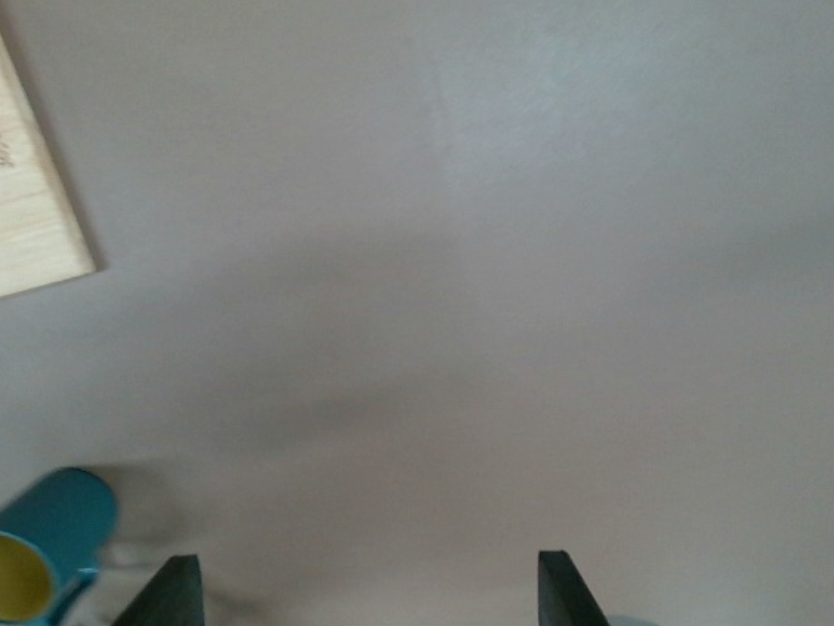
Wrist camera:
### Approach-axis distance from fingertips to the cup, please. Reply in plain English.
For the fingertips to be even with the cup, the arm must advance 27.9 centimeters.

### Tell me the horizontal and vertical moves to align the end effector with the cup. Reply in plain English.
To point right at the cup, I need to shift 30.0 centimeters left and 14.7 centimeters down.

